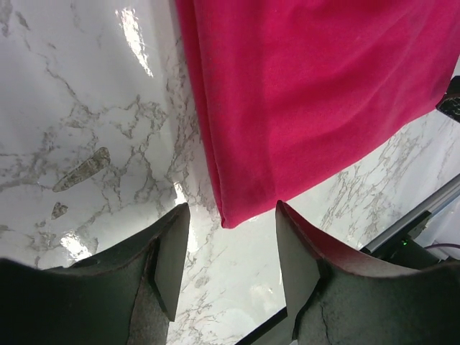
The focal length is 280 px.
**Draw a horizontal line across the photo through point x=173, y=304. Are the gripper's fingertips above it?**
Yes.

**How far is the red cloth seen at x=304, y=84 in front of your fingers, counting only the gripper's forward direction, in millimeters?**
Approx. 50 mm.

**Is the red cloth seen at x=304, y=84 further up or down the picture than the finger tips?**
Up.

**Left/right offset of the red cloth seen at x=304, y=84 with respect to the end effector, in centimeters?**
3.9 cm right.

